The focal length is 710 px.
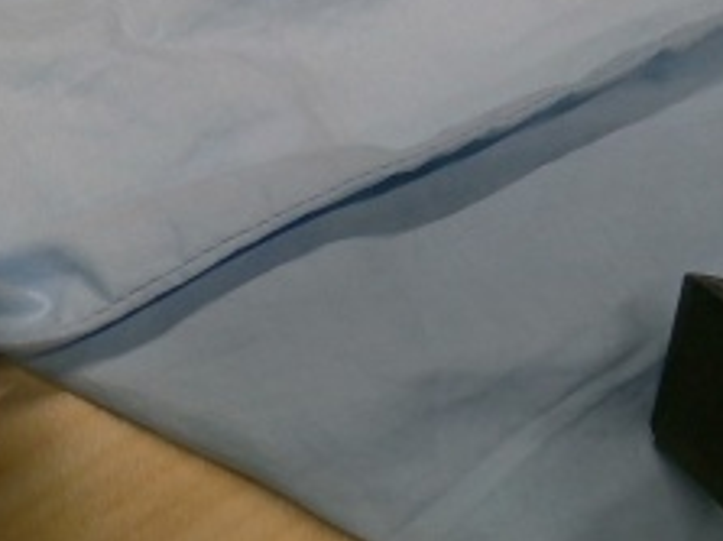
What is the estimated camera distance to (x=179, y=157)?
9.5 centimetres

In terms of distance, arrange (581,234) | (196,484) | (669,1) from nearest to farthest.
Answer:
(196,484)
(581,234)
(669,1)

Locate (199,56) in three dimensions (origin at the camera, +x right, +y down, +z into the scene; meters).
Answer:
(-0.025, -0.032, 0.103)

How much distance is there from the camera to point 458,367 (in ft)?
0.29

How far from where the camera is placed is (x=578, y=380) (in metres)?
0.09

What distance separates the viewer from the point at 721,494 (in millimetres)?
83

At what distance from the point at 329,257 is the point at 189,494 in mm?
35

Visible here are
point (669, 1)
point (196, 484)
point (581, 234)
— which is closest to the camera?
point (196, 484)

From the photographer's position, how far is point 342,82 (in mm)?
107

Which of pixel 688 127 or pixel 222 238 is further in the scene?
pixel 688 127

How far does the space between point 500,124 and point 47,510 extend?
7.9cm

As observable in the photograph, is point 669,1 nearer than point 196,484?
No

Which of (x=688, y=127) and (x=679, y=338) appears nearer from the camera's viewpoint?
(x=679, y=338)

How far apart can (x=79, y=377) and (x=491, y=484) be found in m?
0.05

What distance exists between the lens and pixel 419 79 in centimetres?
10.9

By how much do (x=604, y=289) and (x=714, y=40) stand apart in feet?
0.16

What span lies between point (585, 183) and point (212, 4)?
0.06 meters

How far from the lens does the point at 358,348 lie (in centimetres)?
8.8

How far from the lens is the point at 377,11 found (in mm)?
114

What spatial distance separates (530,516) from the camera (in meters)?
0.08

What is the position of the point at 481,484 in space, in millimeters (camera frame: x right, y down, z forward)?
(14, 25, 85)

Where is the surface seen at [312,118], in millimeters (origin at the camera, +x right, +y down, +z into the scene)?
(-7, -22, 103)

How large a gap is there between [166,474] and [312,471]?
0.02 m
